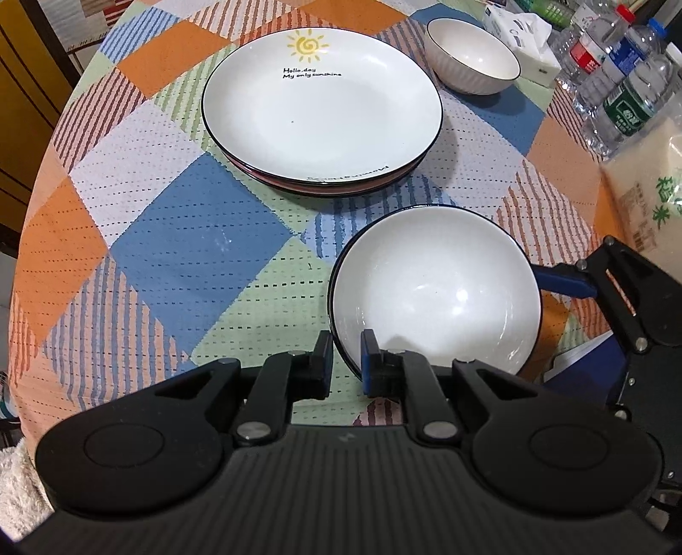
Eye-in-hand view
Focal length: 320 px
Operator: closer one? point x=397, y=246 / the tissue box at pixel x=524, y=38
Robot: Point x=397, y=246.
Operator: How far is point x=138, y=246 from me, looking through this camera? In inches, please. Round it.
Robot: 9 inches.
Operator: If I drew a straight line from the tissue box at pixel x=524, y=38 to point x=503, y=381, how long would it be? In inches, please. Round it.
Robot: 19 inches.
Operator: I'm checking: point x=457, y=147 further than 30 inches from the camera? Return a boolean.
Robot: False
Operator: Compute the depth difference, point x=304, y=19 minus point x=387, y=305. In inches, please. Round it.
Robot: 6 inches.
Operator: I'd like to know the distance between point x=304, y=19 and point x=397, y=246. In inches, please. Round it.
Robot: 14 inches.
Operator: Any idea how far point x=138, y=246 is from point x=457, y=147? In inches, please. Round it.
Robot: 12 inches.
